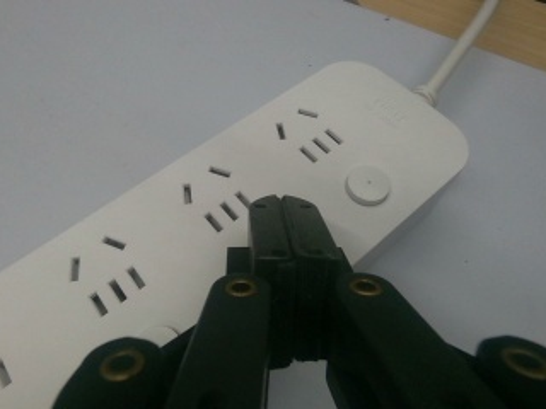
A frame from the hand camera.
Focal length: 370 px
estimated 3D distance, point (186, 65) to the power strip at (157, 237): 0.118 metres
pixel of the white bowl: not in frame
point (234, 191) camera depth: 0.125 metres
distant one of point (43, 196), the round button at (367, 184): point (43, 196)
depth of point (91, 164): 0.163 metres
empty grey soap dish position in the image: can't see any empty grey soap dish
